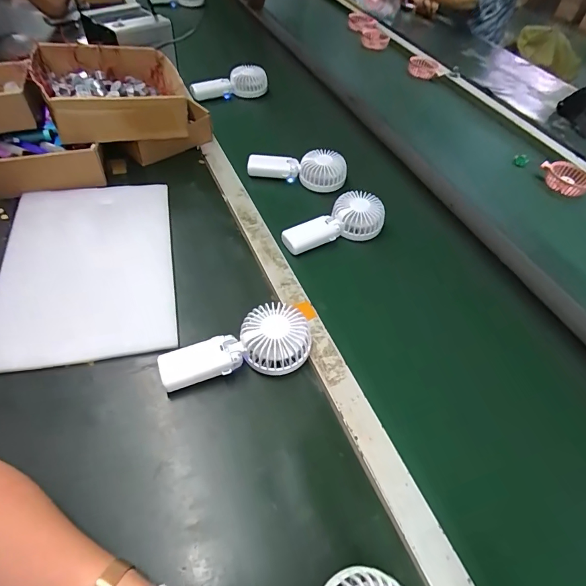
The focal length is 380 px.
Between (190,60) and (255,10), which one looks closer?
(190,60)

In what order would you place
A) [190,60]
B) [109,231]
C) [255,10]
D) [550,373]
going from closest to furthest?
[109,231] < [550,373] < [190,60] < [255,10]

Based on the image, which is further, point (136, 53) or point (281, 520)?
point (136, 53)

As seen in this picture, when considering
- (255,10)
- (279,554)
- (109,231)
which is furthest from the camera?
(255,10)

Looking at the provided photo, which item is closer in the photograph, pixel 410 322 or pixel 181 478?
pixel 181 478

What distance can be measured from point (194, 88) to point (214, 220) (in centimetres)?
39.3

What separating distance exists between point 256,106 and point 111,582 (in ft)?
3.30

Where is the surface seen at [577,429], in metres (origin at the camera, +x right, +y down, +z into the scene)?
(0.499, 0.239, 0.670)

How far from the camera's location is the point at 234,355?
0.45 meters

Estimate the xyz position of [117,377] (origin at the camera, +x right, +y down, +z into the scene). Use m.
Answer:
(-0.206, 0.099, 0.448)

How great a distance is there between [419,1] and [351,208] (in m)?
1.19

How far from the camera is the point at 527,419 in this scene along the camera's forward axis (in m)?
0.70

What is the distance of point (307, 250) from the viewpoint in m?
0.60

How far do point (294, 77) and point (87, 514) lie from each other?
1.09m

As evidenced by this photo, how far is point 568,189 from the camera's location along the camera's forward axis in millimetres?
786

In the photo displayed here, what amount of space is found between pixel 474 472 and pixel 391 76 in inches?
45.84

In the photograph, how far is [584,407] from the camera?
676 millimetres

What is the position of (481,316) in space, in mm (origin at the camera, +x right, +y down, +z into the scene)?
(345, 42, 700)

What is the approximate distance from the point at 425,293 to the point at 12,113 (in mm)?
688

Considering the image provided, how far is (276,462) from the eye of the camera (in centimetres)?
40.6

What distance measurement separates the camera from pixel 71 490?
1.234ft

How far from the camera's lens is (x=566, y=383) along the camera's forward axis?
2.272ft

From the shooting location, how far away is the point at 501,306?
0.70 metres
